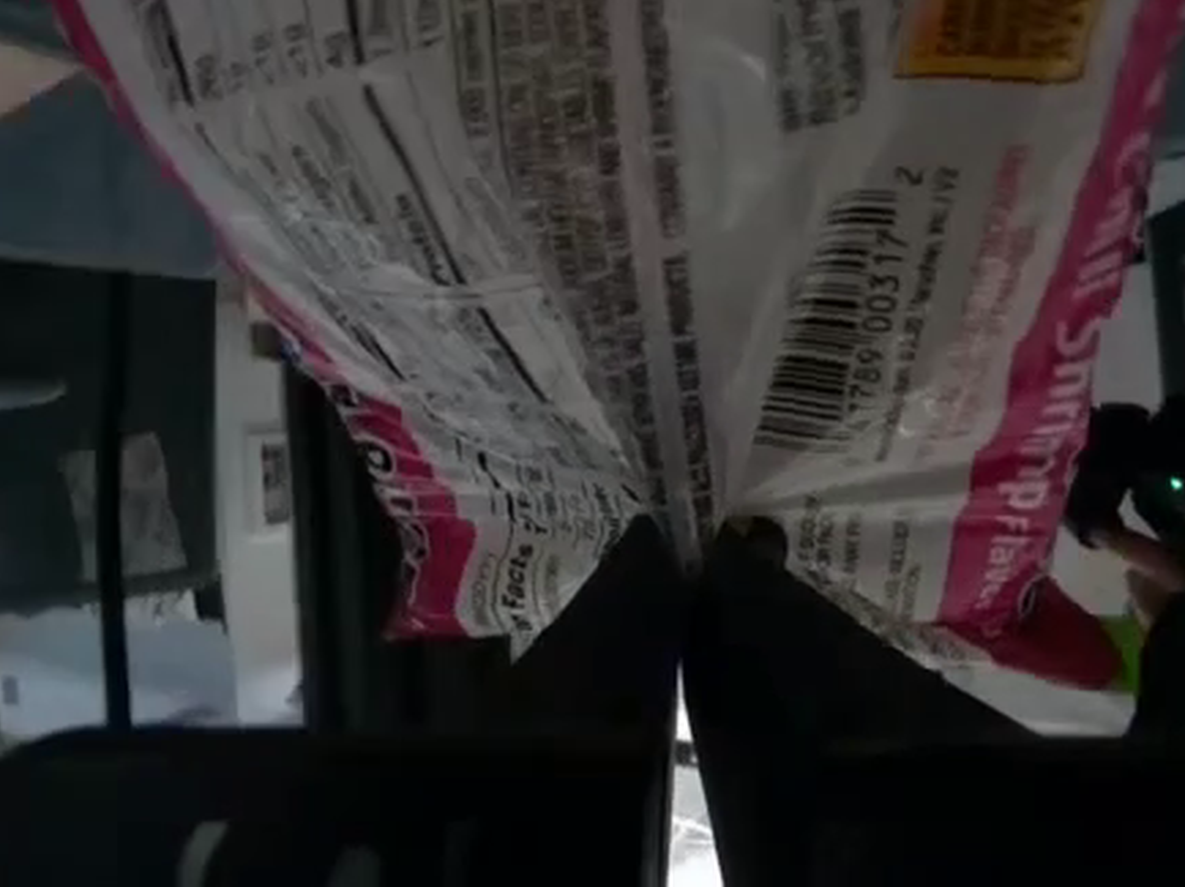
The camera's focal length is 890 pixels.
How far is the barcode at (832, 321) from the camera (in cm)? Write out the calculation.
Actual size ≈ 3.1 cm
Endpoints: (799, 452), (866, 193)
Size in the image = sqrt((866 - 799)^2 + (452 - 193)^2) = 268 px
Depth = focal length * actual size / size in the image = 890 * 3.1 / 268 = 10.3 cm
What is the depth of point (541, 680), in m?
0.06
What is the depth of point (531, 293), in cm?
9.9
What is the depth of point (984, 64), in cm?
9.0
